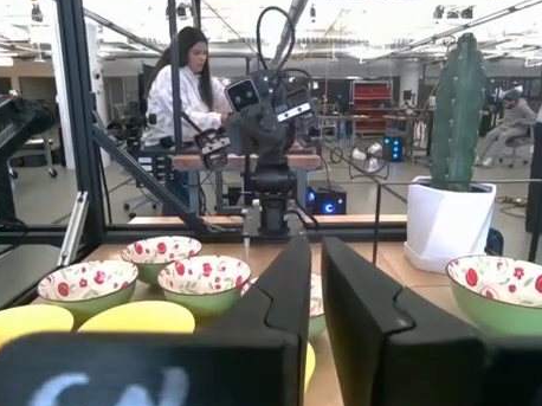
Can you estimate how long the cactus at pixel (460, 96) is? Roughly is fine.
224 mm.
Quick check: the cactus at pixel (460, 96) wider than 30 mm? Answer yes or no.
Yes.
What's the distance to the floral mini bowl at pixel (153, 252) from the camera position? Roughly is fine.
601 mm.
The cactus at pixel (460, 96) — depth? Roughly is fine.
542 mm.
